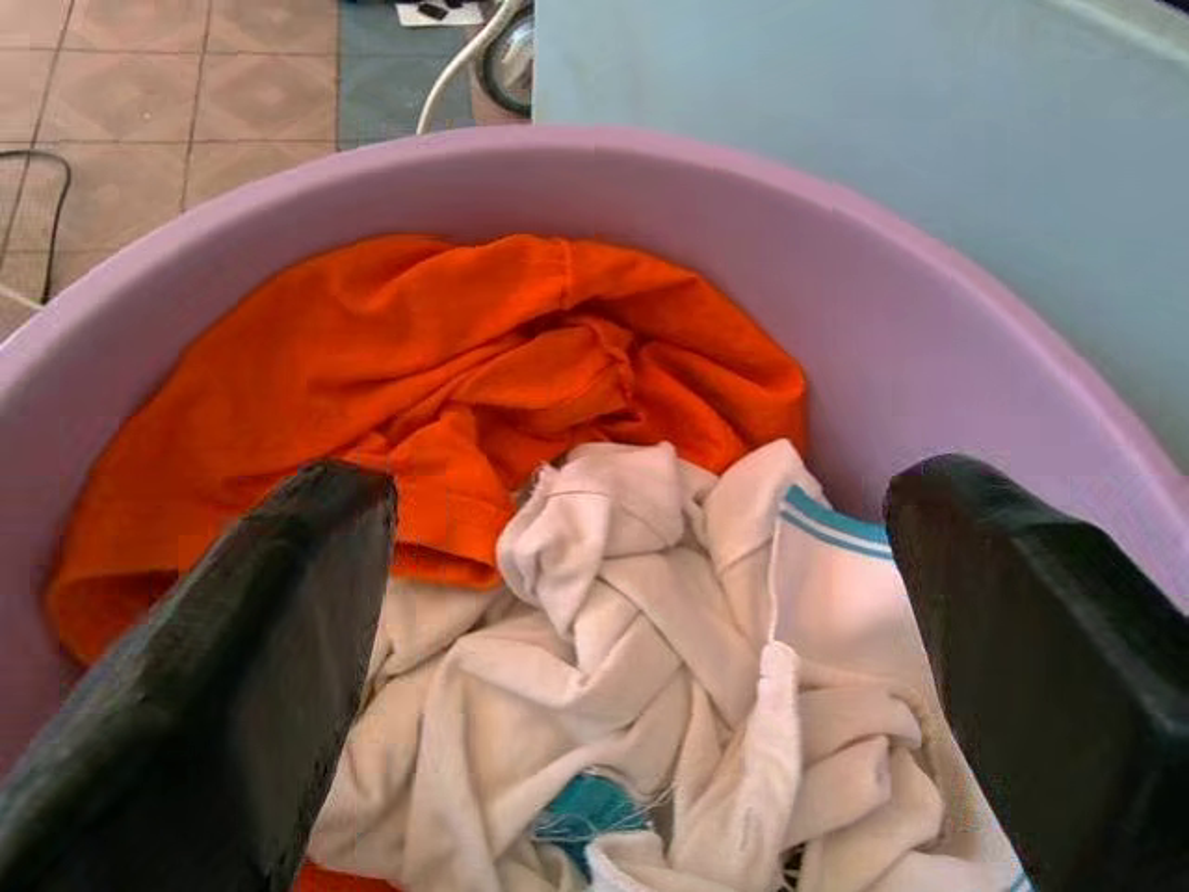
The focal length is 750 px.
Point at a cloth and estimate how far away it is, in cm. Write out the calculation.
Location: (439, 363)
Edges: (90, 476), (778, 347)
Size in the image = sqrt((778 - 90)**2 + (476 - 347)**2) = 700 px
Real size ~ 21.4 cm
Distance from the camera = focal length * real size / size in the image = 750 * 21.4 / 700 = 22.9 cm
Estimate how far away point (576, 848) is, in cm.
18.4
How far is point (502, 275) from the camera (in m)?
0.228
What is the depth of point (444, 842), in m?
0.179
